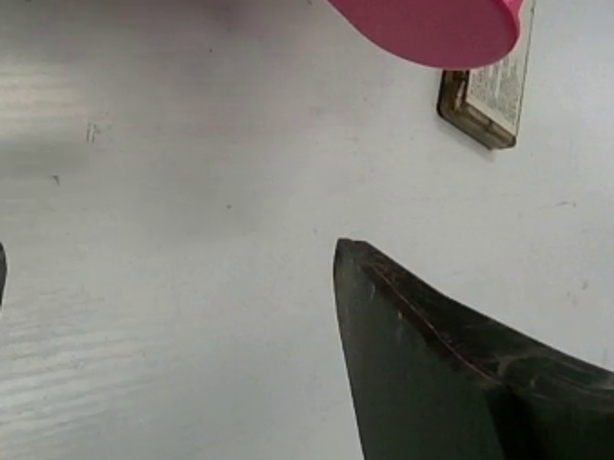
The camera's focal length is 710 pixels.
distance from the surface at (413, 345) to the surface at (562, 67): 14.7 inches
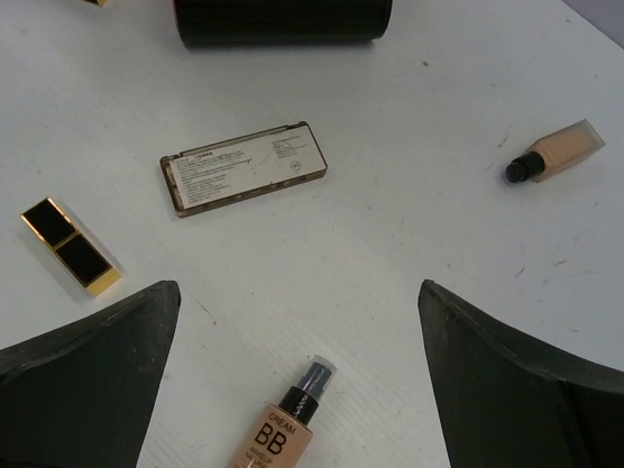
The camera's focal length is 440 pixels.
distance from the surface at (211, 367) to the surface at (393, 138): 10.0 inches
